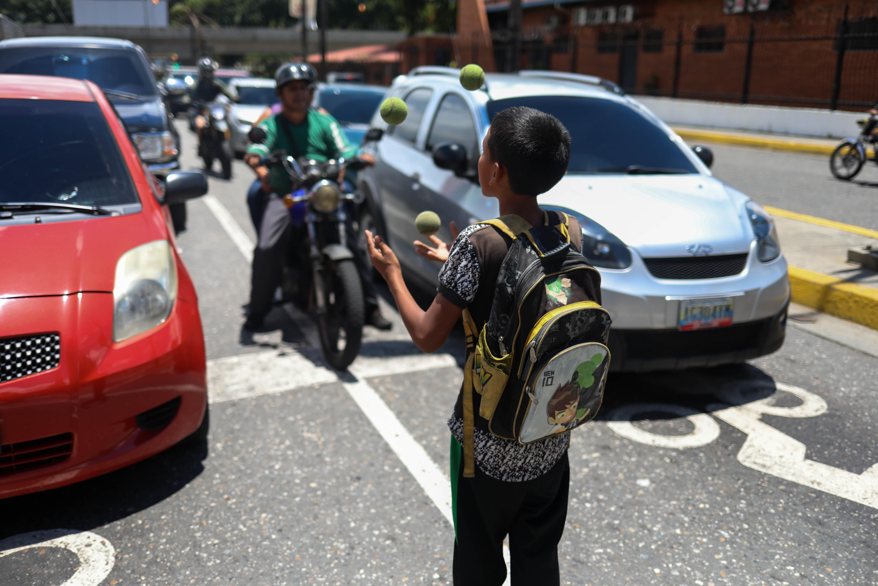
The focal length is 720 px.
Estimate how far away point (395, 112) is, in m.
2.025
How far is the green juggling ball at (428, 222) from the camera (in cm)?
193.5
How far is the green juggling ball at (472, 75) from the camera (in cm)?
209.8
